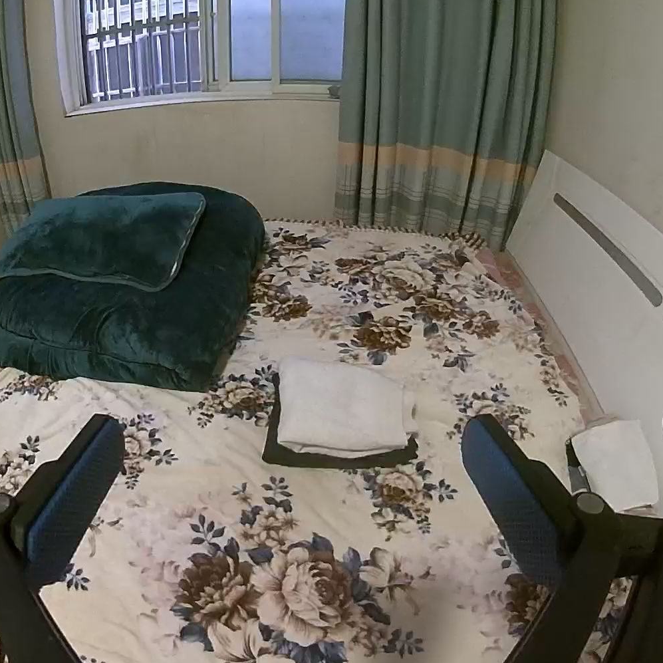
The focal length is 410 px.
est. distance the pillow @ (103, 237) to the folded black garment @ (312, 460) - 30.4 inches
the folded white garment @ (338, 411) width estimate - 10.4 inches
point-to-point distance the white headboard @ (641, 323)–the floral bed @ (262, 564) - 39.8 inches
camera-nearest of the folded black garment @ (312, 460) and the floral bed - the floral bed
